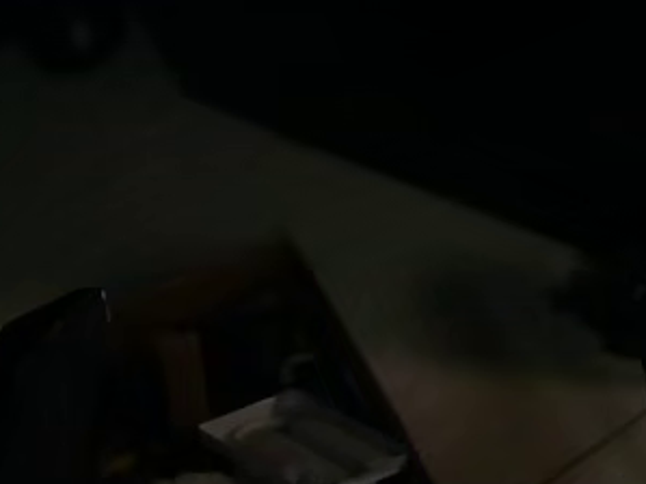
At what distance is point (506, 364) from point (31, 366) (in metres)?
0.825

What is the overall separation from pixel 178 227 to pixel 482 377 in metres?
0.386

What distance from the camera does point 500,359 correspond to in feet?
2.887

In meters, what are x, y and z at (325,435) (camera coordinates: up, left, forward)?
(-0.160, -0.001, 0.725)

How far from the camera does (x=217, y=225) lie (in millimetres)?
1010

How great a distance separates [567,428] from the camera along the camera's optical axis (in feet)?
2.723

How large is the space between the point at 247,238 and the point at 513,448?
37.1 cm

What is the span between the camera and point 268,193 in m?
1.034

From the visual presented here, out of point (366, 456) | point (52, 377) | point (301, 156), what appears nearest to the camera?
point (52, 377)

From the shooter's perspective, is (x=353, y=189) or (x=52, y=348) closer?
(x=52, y=348)

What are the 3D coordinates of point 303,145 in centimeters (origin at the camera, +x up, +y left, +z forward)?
(11.7, 2.6, 106.9)

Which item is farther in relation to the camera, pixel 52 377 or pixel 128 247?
pixel 128 247

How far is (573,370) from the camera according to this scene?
0.864 metres

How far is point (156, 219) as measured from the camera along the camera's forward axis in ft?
3.359

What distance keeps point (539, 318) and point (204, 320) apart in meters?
0.346

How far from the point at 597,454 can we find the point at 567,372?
8.7 centimetres

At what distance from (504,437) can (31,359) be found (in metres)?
0.789

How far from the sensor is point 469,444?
0.831 meters

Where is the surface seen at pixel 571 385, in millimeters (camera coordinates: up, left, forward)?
(-140, -241, 855)

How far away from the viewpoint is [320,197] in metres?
1.022

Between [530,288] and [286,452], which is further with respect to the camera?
[530,288]

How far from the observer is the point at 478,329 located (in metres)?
0.902

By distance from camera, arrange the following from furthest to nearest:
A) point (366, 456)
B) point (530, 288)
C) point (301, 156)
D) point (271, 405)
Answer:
point (301, 156)
point (530, 288)
point (271, 405)
point (366, 456)
